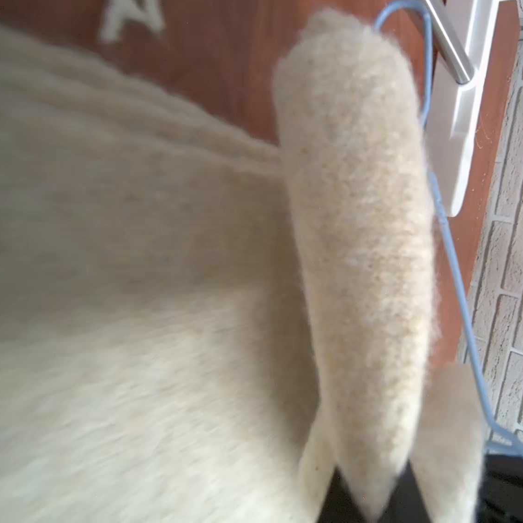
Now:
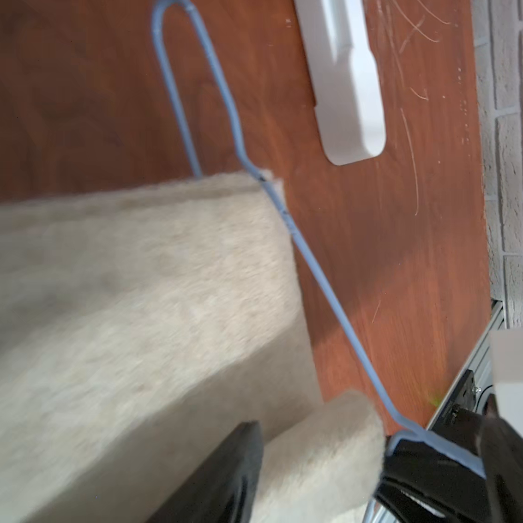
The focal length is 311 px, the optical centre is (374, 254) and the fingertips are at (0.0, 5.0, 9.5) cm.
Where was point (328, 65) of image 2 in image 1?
[445, 137]
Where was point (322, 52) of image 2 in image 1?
[444, 127]
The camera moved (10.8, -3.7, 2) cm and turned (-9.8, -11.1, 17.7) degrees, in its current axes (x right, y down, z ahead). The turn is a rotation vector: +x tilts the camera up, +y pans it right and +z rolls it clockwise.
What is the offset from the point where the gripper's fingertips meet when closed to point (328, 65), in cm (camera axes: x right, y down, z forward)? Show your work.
In image 1: (445, 137)
Lens distortion: small
Corrected for the turn = (445, 137) rotated by (9.8, 11.1, -17.7) degrees = (466, 34)
Parallax in x = 466 - 328 = 138 px
Pixels from centre = 466 - 374 = 92 px
Depth = (focal length × move right - pixels from centre × move ahead) / parallax = (311 × 10.8 - 92 × 2) / 138 = (3358.8 - 184) / 138 = 3174.8 / 138 = 23.0 cm
Right of the camera ≈ -3.4 cm
Down from the camera ≈ -13.1 cm
Offset = (right, down, depth) - fingertips = (-3.4, -13.1, 23.0) - (0.0, 5.0, 9.5) = (-3.4, -18.1, 13.5) cm
Would the fingertips close on that exact spot? no
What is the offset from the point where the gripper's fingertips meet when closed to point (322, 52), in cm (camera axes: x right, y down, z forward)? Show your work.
In image 1: (444, 127)
Lens distortion: small
Corrected for the turn = (444, 127) rotated by (9.8, 11.1, -17.7) degrees = (462, 22)
Parallax in x = 462 - 322 = 140 px
Pixels from centre = 462 - 374 = 88 px
Depth = (focal length × move right - pixels from centre × move ahead) / parallax = (311 × 10.8 - 88 × 2) / 140 = (3358.8 - 176) / 140 = 3182.8 / 140 = 22.7 cm
Right of the camera ≈ -3.8 cm
Down from the camera ≈ -13.8 cm
Offset = (right, down, depth) - fingertips = (-3.8, -13.8, 22.7) - (0.0, 5.0, 9.5) = (-3.8, -18.8, 13.2) cm
Would the fingertips close on that exact spot? no
